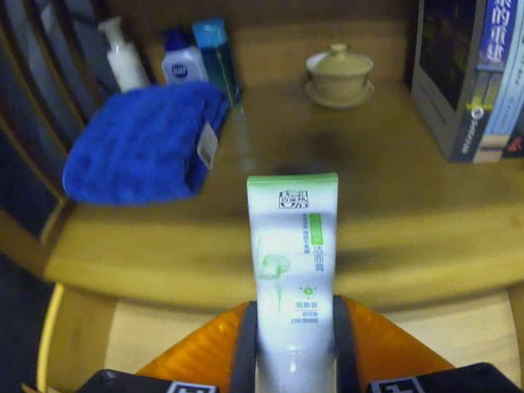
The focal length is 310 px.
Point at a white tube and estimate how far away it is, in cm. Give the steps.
Location: (292, 199)
Edges: (257, 290), (332, 286)
Span in pixels = √((332 - 257)² + (290 - 286)²) = 75 px
Actual span ≈ 3.3 cm
Distance from the camera = focal length · actual span / span in pixels = 310 · 3.3 / 75 = 13.6 cm
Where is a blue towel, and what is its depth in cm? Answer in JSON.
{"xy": [136, 164], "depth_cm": 29.6}
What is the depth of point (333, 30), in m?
0.42
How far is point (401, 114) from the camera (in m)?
0.41
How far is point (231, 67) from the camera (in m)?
0.41
